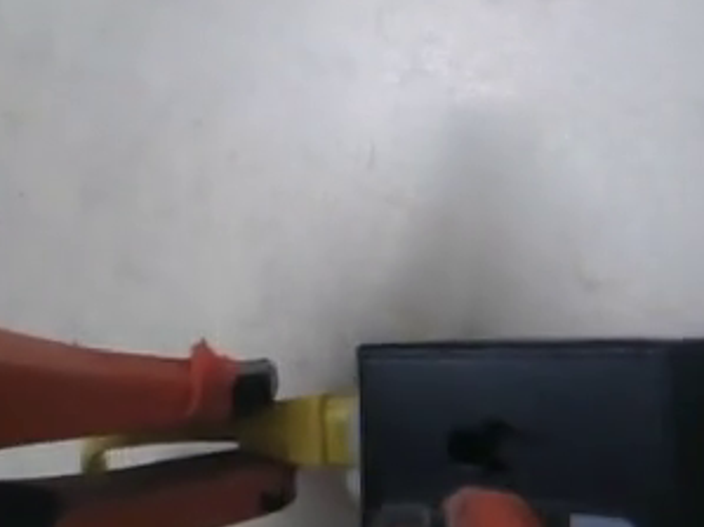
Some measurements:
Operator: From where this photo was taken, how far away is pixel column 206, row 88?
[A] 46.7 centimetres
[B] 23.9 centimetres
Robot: B
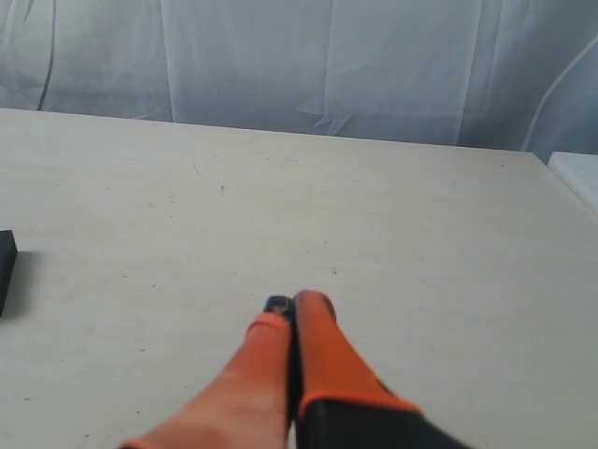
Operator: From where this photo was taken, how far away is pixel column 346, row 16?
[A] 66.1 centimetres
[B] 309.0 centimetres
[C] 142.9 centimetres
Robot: A
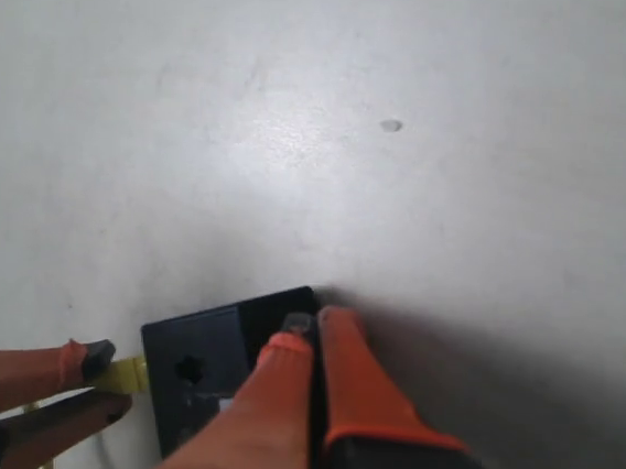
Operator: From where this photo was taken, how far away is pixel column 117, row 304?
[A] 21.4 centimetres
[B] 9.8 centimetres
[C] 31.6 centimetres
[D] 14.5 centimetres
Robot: A
